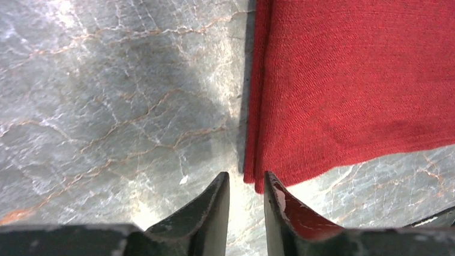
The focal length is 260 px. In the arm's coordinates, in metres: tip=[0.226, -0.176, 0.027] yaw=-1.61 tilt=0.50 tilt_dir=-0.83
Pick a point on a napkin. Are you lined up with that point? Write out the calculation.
Napkin: pixel (374, 85)
Spot straight below the gripper: (234, 158)
Gap right in the image ≈ 0.098 m
Gap up in the image ≈ 0.039 m
Image right, in the arm's axes = (cos(yaw), sin(yaw)) = (cos(-1.61), sin(-1.61)) = (-0.039, -0.999)
Image up, in the arm's axes = (-sin(yaw), cos(yaw)) = (0.999, -0.039)
Move = gap right × image right + gap up × image up = 0.098 × (-0.039, -0.999) + 0.039 × (0.999, -0.039) = (0.035, -0.099) m
New position = tip + move = (0.226, -0.176) + (0.035, -0.099) = (0.261, -0.275) m
Distance to move = √(0.035² + (-0.099)²) = 0.105 m
Lined up (within 0.02 m)? 0.105 ≥ 0.02, so no
